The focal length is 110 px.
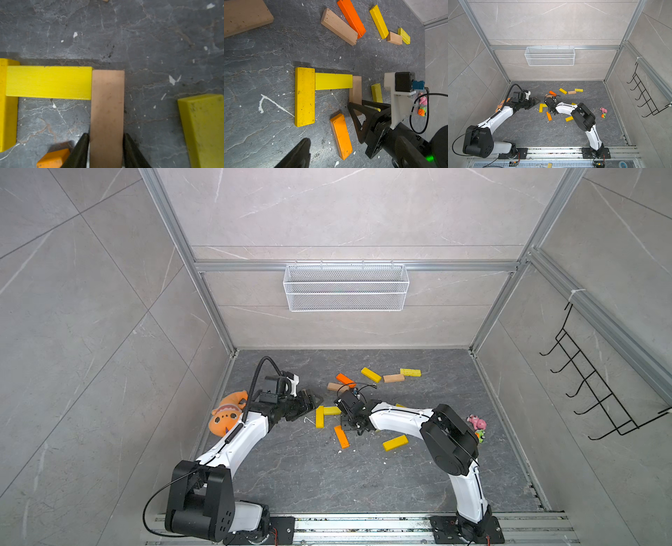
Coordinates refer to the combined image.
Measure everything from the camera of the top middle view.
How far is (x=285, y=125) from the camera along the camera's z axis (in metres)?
0.197

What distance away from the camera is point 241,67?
169 mm

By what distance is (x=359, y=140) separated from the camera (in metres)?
0.207

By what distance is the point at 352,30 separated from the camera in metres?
0.257

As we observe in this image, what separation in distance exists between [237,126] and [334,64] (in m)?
0.171

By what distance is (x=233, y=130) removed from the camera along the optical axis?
166 millimetres

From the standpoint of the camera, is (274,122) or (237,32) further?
(274,122)

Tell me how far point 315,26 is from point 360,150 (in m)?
0.288

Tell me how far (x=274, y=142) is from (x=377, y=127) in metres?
0.159

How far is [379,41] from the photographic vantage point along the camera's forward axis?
34.1 centimetres

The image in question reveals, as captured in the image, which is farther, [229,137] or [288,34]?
[288,34]

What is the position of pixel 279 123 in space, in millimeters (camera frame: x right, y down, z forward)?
(-84, 57, 193)

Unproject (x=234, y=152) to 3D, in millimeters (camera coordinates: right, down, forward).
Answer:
(-124, 80, 167)

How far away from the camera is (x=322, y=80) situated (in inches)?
8.47

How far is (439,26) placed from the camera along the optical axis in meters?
0.583

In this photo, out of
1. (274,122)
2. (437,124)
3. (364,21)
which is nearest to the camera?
(274,122)

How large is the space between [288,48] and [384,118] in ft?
0.641
